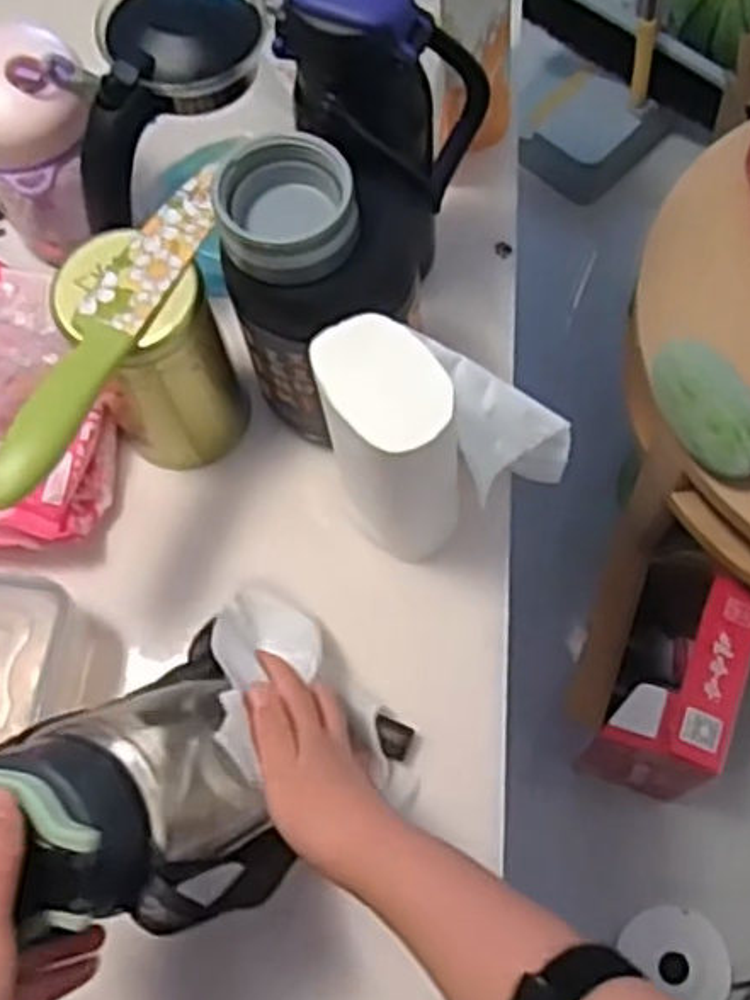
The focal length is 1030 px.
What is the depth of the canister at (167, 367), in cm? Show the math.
Edge pixels: (90, 240), (227, 454)
True size: about 15.4 cm
Apparent size = sqrt((227 - 90)^2 + (454 - 240)^2) = 254 px
Distance = focal length * true size / apparent size = 1030 * 15.4 / 254 = 62.4 cm
